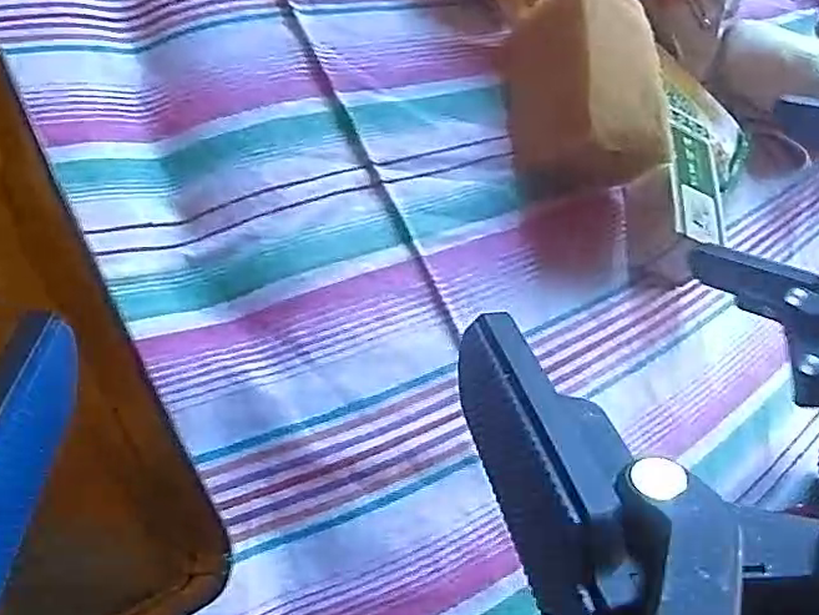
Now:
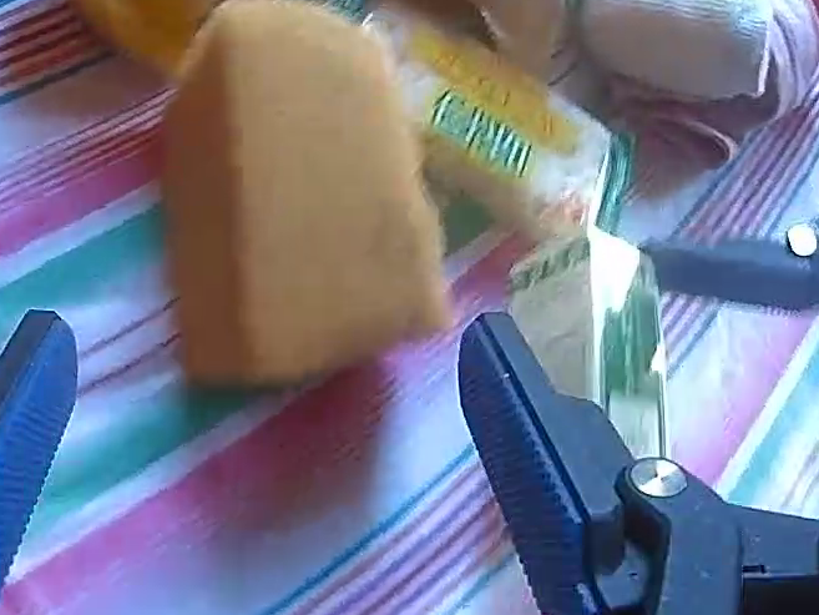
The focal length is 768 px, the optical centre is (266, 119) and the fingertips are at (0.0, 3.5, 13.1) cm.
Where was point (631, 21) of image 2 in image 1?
[755, 64]
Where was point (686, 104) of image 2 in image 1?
[781, 125]
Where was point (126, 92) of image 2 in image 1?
[477, 26]
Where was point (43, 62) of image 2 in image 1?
out of view
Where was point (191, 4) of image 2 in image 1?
out of view
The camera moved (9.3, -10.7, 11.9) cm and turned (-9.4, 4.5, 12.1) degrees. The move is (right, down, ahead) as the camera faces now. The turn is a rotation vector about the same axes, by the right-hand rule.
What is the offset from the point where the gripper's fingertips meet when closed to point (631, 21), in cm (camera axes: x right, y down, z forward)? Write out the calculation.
Same point in image 1: (755, 64)
Lens distortion: too large to triangulate
Estimated depth ≈ 23.4 cm
Right of the camera ≈ 12.2 cm
Down from the camera ≈ -3.3 cm
Offset = (right, down, depth) − fingertips = (12.2, -3.3, 23.4) − (0.0, 3.5, 13.1) = (12.2, -6.8, 10.3) cm
Between the fingers? no
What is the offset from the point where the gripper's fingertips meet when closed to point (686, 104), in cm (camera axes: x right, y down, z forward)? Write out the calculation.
Same point in image 1: (781, 125)
Lens distortion: too large to triangulate
Estimated depth ≈ 24.8 cm
Right of the camera ≈ 15.2 cm
Down from the camera ≈ -0.6 cm
Offset = (right, down, depth) − fingertips = (15.2, -0.6, 24.8) − (0.0, 3.5, 13.1) = (15.2, -4.1, 11.7) cm
Between the fingers? no
